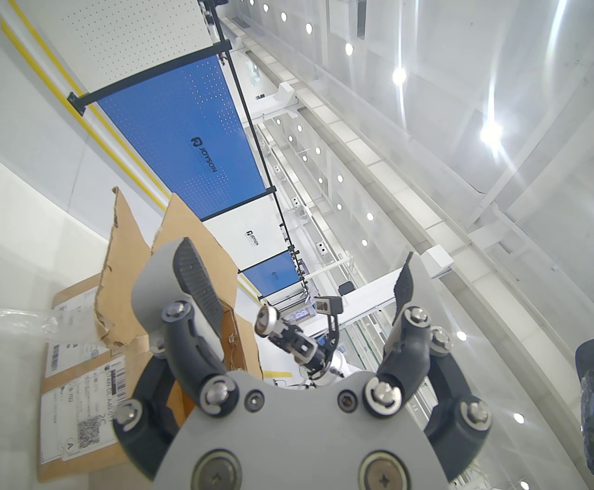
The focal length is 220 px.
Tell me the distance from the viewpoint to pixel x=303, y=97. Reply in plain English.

9.97m from the camera.

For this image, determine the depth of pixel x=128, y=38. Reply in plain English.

1.33m or so.

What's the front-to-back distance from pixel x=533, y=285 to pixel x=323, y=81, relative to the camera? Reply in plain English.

My estimate is 3.73m.

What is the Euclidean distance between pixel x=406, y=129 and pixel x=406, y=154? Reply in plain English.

My estimate is 0.87m.

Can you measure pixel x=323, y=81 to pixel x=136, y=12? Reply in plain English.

Approximately 10.49m.

